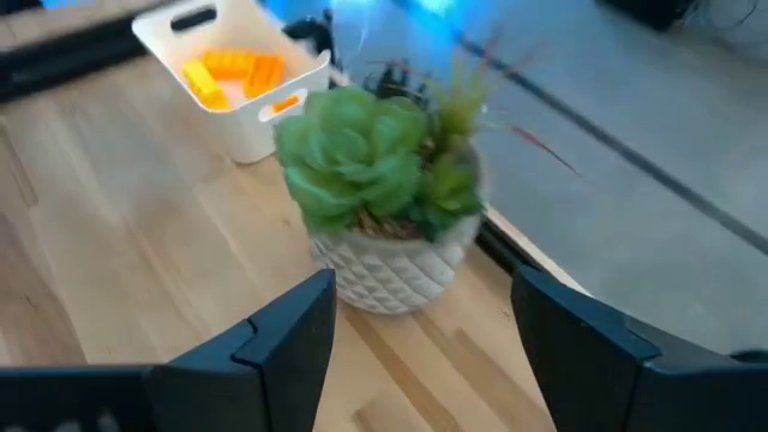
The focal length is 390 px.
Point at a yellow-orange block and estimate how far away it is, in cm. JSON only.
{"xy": [228, 64], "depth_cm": 46.8}
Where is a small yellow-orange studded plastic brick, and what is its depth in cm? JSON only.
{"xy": [204, 85], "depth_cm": 42.8}
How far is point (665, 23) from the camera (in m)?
2.185
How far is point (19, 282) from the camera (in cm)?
33.3
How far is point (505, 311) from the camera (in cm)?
34.6
